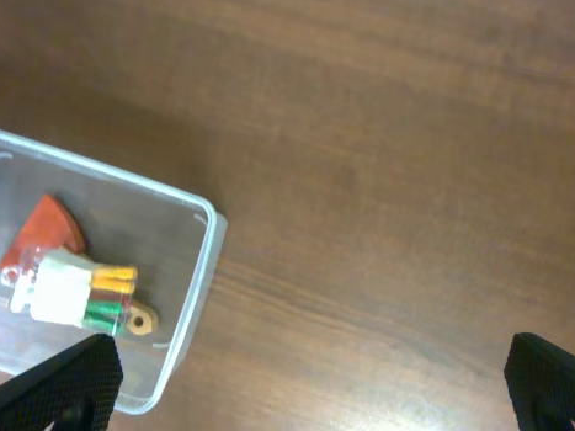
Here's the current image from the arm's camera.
**How far away is the orange scraper from the hand's fingertips?
a: 0.143 m
b: 0.426 m
c: 0.247 m**
b: 0.426 m

**Distance, please: fingertips to the container at pixel column 153, row 227.
a: 0.373 m
b: 0.720 m
c: 0.193 m
d: 0.100 m**
a: 0.373 m

